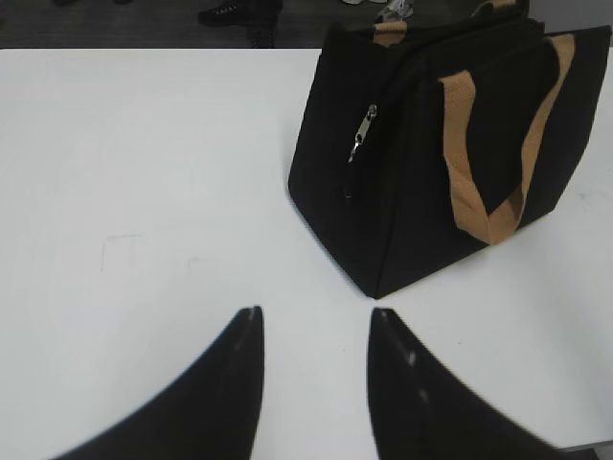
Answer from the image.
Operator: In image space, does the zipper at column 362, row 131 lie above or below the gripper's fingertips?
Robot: The zipper at column 362, row 131 appears above the gripper's fingertips in the image.
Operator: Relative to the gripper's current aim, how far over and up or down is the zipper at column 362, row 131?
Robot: I'd say 1.3 in to the right and 0.6 in up.
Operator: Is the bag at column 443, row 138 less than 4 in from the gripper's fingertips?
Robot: No.
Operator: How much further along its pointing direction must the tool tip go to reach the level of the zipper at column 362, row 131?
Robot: The zipper at column 362, row 131 is 8.7 in ahead.
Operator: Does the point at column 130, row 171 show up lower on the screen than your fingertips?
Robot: No.
